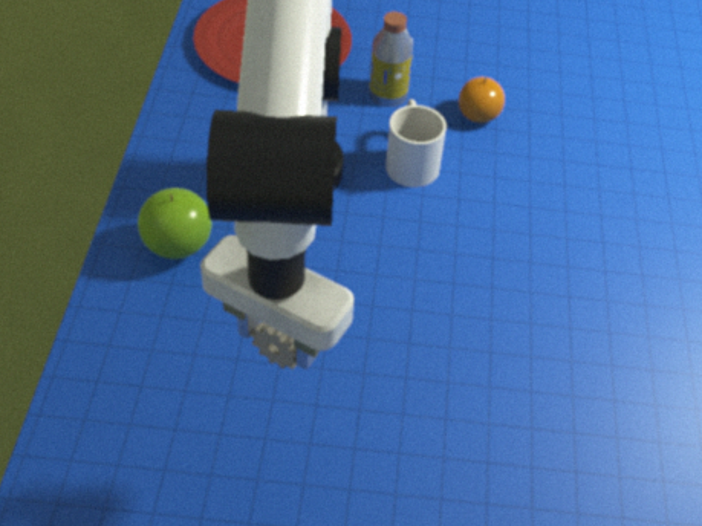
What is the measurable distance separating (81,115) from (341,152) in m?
1.490

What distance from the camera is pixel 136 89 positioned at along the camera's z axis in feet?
8.748

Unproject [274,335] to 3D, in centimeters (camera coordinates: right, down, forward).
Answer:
(-7.0, 6.7, 92.9)

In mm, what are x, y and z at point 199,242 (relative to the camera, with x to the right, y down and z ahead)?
(-175, -24, 1171)

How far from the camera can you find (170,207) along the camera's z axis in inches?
45.40

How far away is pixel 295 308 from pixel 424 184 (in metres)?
0.484

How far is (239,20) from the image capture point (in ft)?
4.887

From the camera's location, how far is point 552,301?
1.186m

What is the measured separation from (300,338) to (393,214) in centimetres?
42.7

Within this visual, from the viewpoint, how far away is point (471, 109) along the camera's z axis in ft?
4.415

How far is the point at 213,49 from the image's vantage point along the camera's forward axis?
4.709ft

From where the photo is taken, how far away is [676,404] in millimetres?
1101

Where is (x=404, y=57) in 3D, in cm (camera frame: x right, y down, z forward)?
(7.2, -27.6, 132.9)

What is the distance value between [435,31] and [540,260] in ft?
1.516

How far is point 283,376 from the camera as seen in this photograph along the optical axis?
1106mm

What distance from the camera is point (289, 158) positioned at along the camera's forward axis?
28.67 inches

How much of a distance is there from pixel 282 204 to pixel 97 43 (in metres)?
2.208
